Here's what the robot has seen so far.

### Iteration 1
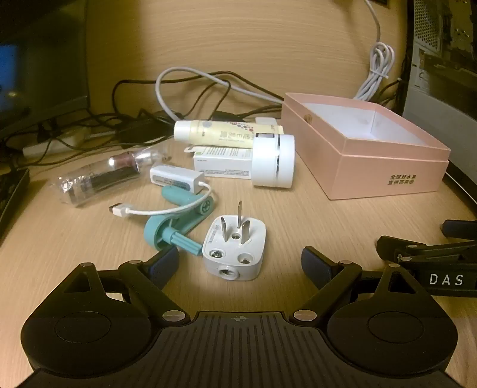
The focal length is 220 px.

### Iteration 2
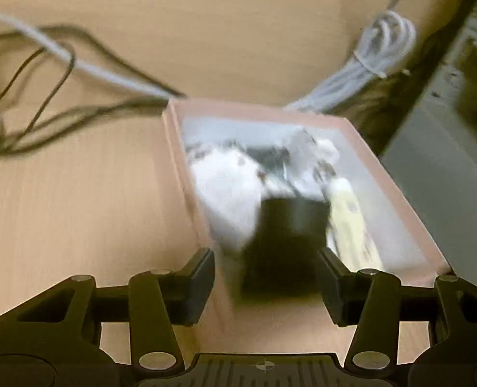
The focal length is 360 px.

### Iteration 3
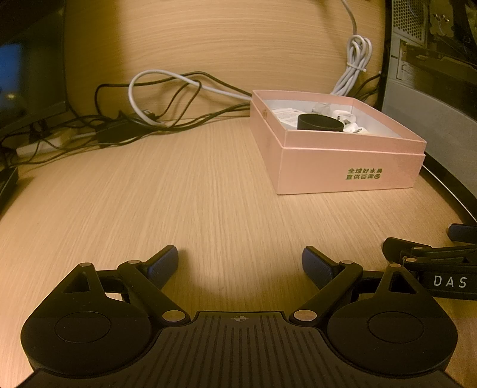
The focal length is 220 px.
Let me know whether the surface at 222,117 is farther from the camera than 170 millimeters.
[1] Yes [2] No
[1]
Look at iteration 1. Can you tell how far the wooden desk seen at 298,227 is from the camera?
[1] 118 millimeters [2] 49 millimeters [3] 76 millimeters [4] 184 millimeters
[4]
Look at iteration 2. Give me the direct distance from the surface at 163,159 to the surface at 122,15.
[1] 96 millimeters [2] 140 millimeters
[2]
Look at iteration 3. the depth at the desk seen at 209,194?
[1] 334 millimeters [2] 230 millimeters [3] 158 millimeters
[2]
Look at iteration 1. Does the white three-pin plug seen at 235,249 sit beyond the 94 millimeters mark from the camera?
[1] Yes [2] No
[1]
